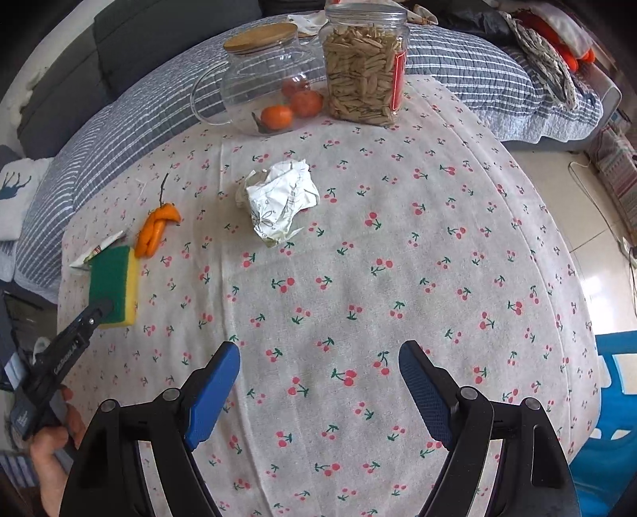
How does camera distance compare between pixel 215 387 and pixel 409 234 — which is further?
pixel 409 234

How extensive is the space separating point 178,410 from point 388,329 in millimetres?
148

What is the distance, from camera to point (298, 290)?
0.632 feet

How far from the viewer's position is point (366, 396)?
161 millimetres

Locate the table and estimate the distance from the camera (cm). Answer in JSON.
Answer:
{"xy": [397, 278], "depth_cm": 18.6}

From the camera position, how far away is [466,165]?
0.21 m

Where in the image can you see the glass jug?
(262, 92)

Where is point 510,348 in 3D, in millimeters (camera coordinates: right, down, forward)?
(157, 56, 153)

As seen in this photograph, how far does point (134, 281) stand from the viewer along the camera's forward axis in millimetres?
222

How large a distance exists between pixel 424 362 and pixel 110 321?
28.1 cm

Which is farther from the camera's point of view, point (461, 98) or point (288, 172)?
point (461, 98)

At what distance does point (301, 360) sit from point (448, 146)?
0.27 m

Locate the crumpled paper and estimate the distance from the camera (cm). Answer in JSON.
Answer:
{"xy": [280, 201], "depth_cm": 17.7}

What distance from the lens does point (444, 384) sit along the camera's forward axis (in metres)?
0.07

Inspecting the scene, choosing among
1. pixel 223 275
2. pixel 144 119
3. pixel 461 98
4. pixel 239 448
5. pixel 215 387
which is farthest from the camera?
pixel 461 98

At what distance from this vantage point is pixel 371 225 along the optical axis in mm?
202

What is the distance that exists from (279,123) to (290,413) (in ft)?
0.95

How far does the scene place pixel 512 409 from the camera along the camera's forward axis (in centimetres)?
5.7

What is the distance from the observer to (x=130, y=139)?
282mm

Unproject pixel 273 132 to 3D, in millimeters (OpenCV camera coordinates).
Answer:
(-55, -175, 249)
